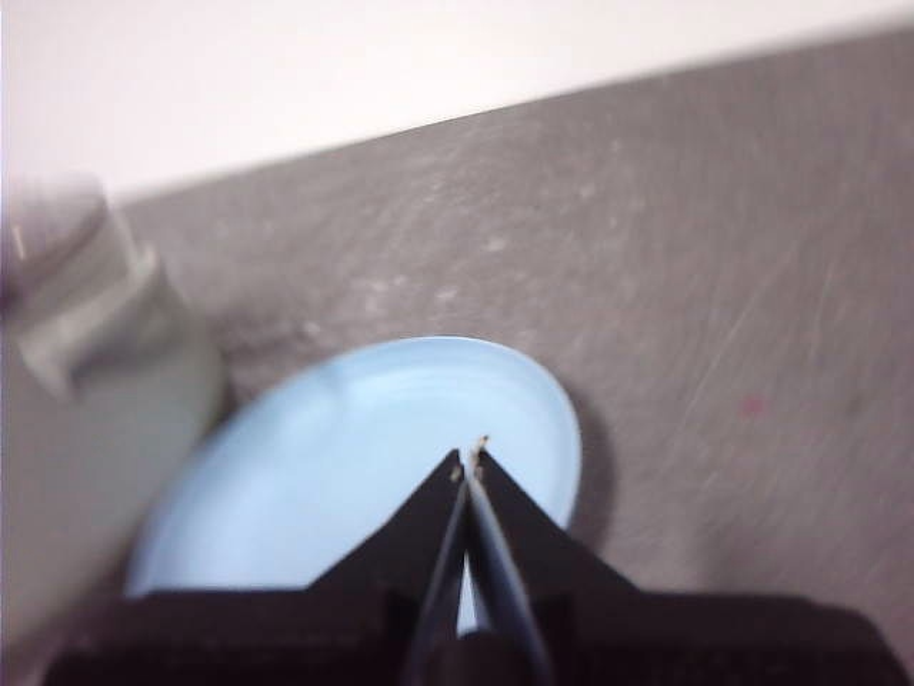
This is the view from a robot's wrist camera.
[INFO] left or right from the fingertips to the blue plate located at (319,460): left
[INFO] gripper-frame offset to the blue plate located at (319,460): left: 3.0 inches, down: 4.2 inches and forward: 6.9 inches
